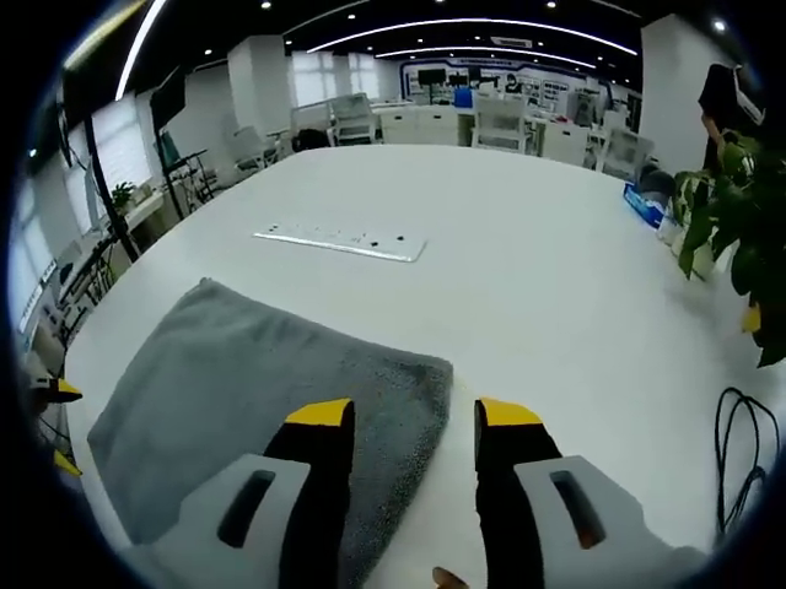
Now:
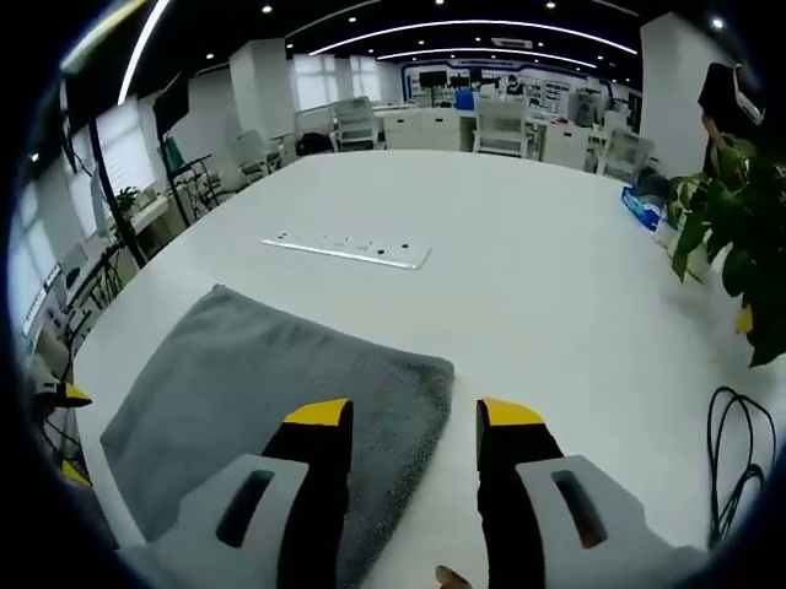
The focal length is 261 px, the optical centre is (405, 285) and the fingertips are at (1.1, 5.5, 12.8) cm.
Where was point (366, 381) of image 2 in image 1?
[356, 381]
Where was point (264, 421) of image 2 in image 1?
[251, 420]
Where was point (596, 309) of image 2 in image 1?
[600, 307]
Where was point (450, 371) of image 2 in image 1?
[449, 373]
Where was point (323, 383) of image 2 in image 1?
[310, 384]
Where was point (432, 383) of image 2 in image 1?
[429, 385]
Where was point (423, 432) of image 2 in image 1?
[419, 437]
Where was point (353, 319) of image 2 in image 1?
[343, 315]
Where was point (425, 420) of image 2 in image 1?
[421, 426]
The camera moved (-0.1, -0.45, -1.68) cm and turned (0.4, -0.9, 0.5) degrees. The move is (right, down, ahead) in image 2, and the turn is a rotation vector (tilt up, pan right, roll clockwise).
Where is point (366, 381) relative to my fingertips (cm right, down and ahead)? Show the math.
Match in image 1: (356, 381)
Lens distortion: small
Corrected for the turn = (356, 381) rotated by (-0.4, 0.9, -0.5) degrees = (361, 383)
Shift in x = 361 − 366 = -5 px, too small to triangulate
Depth ≈ 20.8 cm
Right of the camera ≈ -3.3 cm
Down from the camera ≈ 8.1 cm
Offset = (right, down, depth) − fingertips = (-3.3, 8.1, 20.8) − (1.1, 5.5, 12.8) = (-4.4, 2.6, 8.0) cm
Between the fingers? no
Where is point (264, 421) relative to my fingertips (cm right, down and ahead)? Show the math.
Match in image 1: (251, 420)
Lens distortion: too large to triangulate
Depth ≈ 17.9 cm
Right of the camera ≈ -12.3 cm
Down from the camera ≈ 11.8 cm
Offset = (right, down, depth) − fingertips = (-12.3, 11.8, 17.9) − (1.1, 5.5, 12.8) = (-13.4, 6.3, 5.1) cm
Between the fingers? no
